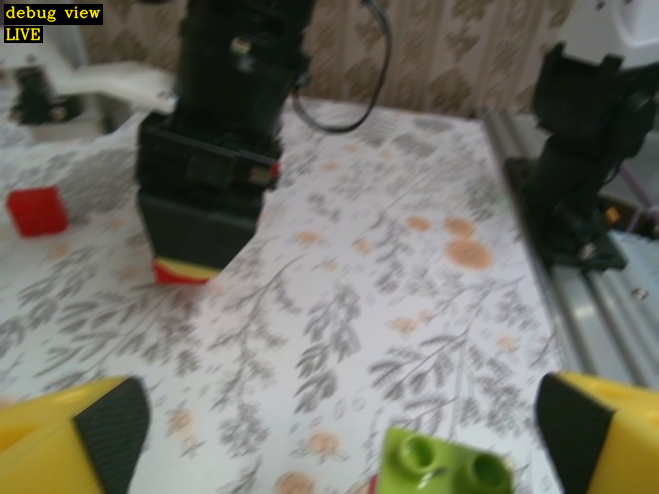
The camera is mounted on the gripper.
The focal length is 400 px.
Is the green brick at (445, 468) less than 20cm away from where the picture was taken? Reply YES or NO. YES
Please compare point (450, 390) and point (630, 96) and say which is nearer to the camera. point (450, 390)
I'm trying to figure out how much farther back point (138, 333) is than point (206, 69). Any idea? 7.2cm
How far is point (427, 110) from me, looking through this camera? 68.1cm
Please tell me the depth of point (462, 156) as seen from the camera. 50.0cm
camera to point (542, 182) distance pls 38.7cm
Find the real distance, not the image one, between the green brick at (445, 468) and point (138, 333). 21.5cm
